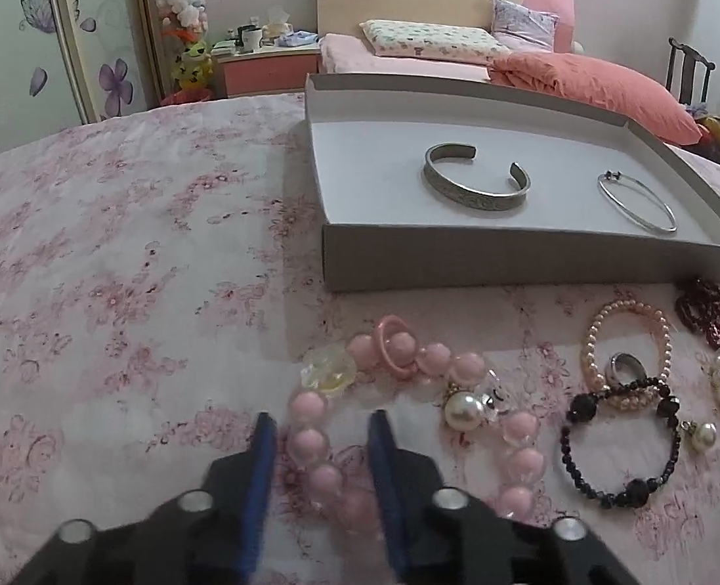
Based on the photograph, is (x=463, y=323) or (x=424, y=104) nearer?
(x=463, y=323)

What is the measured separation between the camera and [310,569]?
95 millimetres

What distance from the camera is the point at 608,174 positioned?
27.2cm

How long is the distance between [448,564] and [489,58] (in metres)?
1.997

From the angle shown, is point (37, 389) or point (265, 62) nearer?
point (37, 389)

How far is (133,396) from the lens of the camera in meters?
0.129

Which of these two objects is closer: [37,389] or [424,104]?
[37,389]

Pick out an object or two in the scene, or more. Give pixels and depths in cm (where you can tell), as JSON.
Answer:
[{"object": "grey box", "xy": [521, 260], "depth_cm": 16.7}, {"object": "thin silver bangle", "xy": [638, 201]}, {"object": "pink bead bracelet", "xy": [316, 445]}, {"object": "wide silver cuff", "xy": [478, 177], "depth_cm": 24.6}, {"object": "pink pearl bracelet", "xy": [629, 351]}, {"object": "black bead bracelet", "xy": [618, 445]}]

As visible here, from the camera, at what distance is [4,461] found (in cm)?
10.1

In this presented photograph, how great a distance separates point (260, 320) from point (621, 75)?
152.3cm

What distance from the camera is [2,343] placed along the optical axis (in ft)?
0.455

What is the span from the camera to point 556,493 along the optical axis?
0.114 m

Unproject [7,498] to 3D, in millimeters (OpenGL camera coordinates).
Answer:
(-130, -74, -91)

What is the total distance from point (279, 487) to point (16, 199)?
12.22 inches

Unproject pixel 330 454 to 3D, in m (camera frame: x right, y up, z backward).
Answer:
(-0.009, -0.052, -0.121)

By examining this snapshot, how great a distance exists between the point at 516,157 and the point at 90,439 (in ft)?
1.015

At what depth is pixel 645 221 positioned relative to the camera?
0.755 feet

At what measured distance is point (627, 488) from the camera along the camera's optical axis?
4.39 inches
